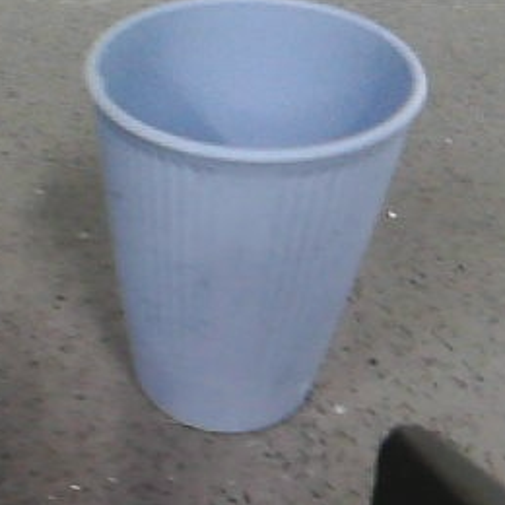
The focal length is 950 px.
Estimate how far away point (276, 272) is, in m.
0.223
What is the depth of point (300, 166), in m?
0.201
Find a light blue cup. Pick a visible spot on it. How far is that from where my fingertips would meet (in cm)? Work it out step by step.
Where the fingertips would meet: pixel (123, 498), depth ≈ 11.7 cm
Light blue cup: pixel (255, 115), depth ≈ 27.0 cm
Forward = object depth − fingertip depth = 27.0 − 11.7 = 15.3 cm
Right of the fingertips ≈ 3.8 cm
Down from the fingertips ≈ -6.7 cm
Distance = √(forward² + right² + down²) = √(15.3² + 3.8² + (-6.7)²) = 17.1 cm
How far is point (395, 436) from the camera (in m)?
0.110
